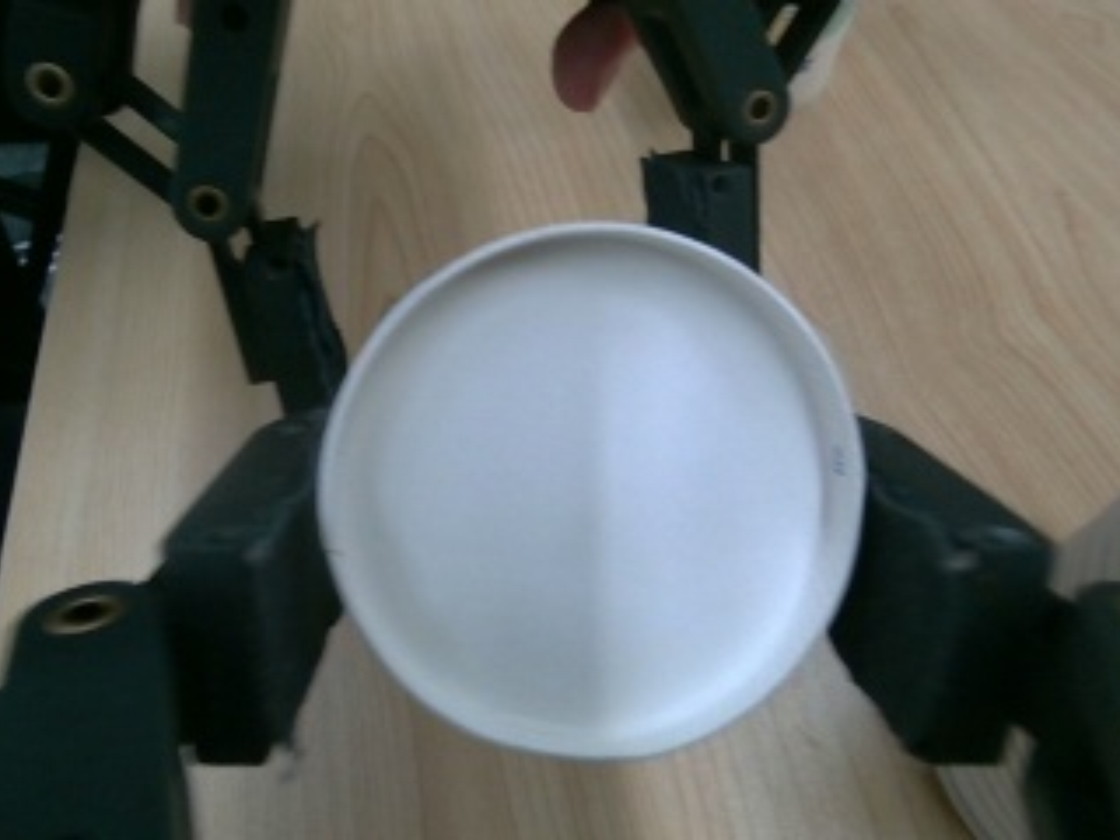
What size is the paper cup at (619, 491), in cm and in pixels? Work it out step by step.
Actual span ≈ 5.6 cm
Edge pixels: (320, 491), (862, 491)
Span in the image = 862 - 320 = 542 px
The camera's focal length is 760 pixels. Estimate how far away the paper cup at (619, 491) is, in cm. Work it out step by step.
Distance = focal length × actual span / span in the image = 760 × 5.6 / 542 = 7.9 cm
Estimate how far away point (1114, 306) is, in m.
0.23
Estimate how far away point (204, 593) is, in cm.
6.9
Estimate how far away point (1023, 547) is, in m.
0.07
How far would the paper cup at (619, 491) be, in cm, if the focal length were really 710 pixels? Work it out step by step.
Distance = focal length × actual span / span in the image = 710 × 5.6 / 542 = 7.3 cm
